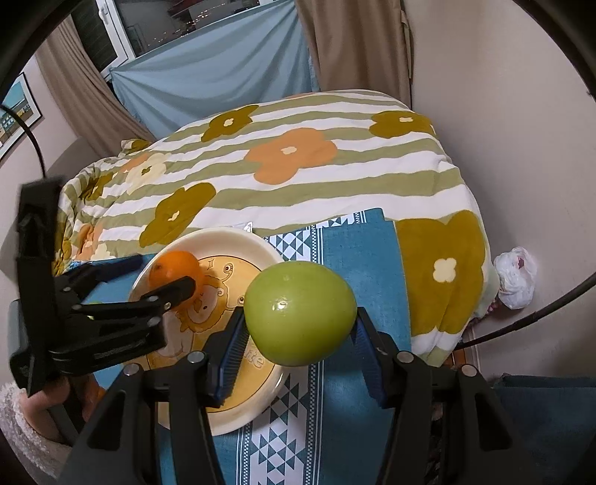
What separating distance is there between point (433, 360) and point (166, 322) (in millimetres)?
467

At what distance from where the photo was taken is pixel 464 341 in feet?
2.065

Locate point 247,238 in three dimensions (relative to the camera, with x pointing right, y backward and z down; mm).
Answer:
(-49, -213, -16)

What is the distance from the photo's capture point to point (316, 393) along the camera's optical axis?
15.6 cm

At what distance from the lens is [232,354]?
0.259 feet

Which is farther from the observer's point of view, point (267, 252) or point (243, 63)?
point (243, 63)

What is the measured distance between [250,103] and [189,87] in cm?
42.2

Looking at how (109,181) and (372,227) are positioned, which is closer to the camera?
(372,227)

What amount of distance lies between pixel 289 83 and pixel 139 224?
3.696 ft

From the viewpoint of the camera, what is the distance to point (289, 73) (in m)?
1.021

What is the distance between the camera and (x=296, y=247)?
0.231 meters

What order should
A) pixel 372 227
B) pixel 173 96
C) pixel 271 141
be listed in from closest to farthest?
1. pixel 372 227
2. pixel 271 141
3. pixel 173 96

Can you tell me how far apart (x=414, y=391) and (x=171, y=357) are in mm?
220

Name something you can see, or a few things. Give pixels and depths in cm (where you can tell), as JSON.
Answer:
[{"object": "striped flowered blanket", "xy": [298, 179], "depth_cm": 58.5}, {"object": "blue patterned cloth", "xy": [358, 261], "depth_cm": 20.5}, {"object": "white plastic bag", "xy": [516, 276]}, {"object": "plate", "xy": [231, 239], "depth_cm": 22.3}, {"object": "green apple", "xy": [300, 312], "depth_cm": 8.6}]

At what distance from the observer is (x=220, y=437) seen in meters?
0.145

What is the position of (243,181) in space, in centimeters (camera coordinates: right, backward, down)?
(-15.7, -61.9, -21.0)

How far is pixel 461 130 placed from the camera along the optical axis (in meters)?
0.586

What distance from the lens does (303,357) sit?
8.8 cm
